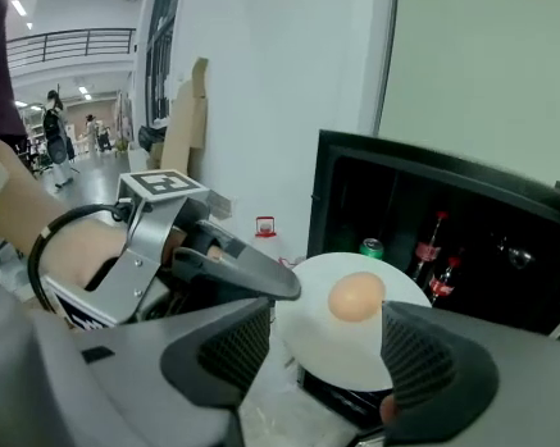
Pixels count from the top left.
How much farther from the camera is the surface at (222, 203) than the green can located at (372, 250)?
That's about 1159mm.

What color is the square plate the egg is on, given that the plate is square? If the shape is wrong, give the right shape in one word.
Round

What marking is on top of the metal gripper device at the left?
It has a black and white square marker pattern on it.

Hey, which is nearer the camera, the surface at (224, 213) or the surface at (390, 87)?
The surface at (390, 87) is closest.

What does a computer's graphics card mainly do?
It mainly processes and renders the images shown on the screen.

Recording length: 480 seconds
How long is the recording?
The recording is 480 seconds long.

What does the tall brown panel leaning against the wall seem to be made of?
It seems to be made of cardboard.

